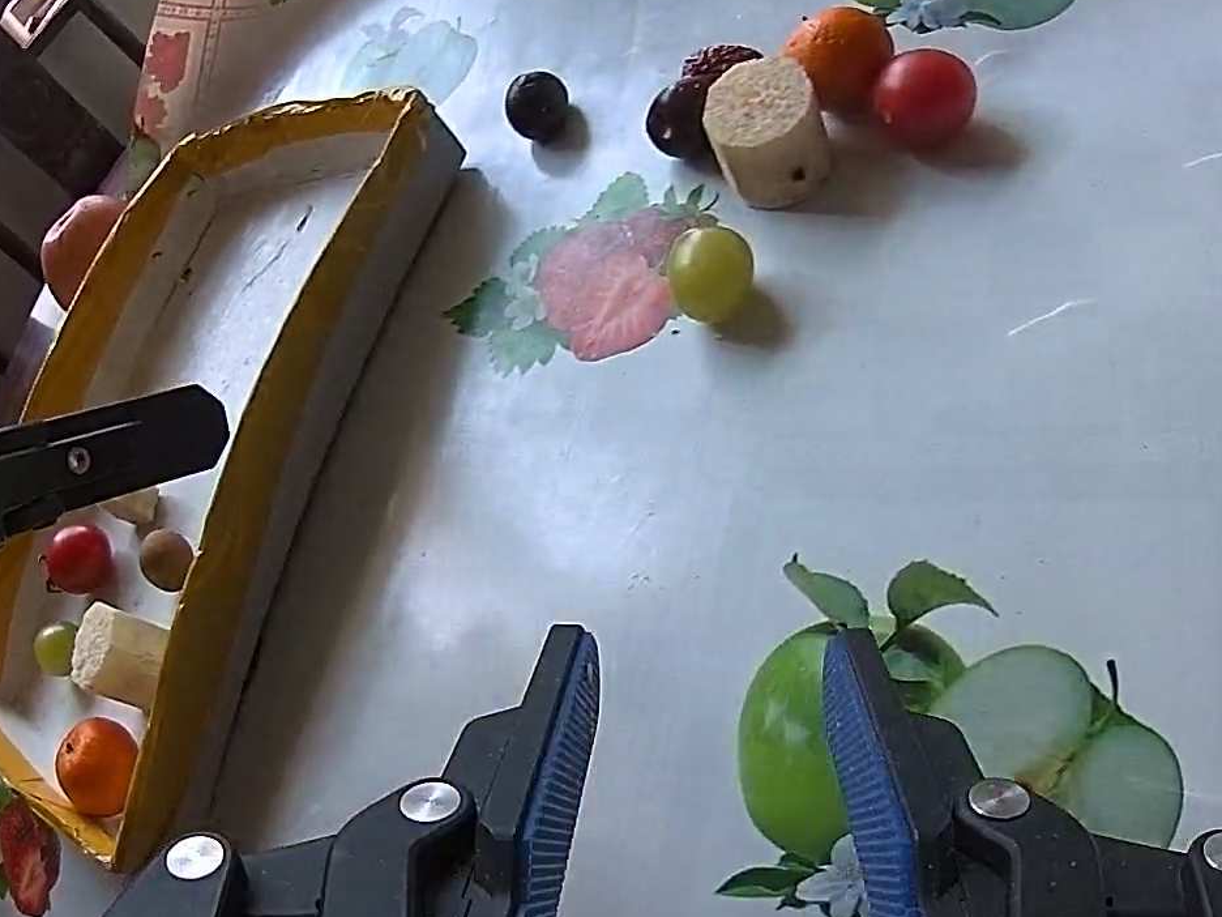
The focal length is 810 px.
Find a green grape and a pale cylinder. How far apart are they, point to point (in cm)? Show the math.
Green grape: at (710, 272), depth ≈ 20.9 cm
Pale cylinder: at (767, 132), depth ≈ 21.5 cm
Offset in the image plane ≈ 4.5 cm
Depth offset = 21.5 − 20.9 = 0.6 cm
Straight-line distance = √(offset in the image plane² + depth offset²) = √(4.5² + 0.6²) = 4.5 cm
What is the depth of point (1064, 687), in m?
0.144
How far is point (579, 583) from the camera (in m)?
0.198
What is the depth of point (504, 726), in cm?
9.5
